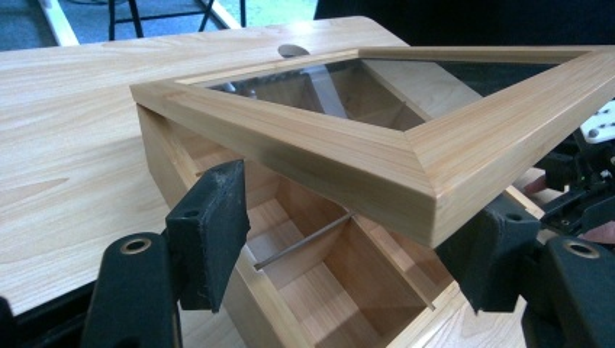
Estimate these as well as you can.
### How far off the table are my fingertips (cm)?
roughly 14.5 centimeters

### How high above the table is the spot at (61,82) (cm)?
roughly 0.0 centimeters

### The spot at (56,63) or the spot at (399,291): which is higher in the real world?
the spot at (399,291)

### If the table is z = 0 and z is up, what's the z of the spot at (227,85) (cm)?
roughly 7.9 centimeters

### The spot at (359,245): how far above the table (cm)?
roughly 5.9 centimeters

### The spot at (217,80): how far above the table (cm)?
roughly 7.9 centimeters

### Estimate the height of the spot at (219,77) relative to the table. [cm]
roughly 7.9 centimeters

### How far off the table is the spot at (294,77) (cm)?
roughly 7.6 centimeters

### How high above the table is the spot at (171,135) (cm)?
roughly 7.5 centimeters

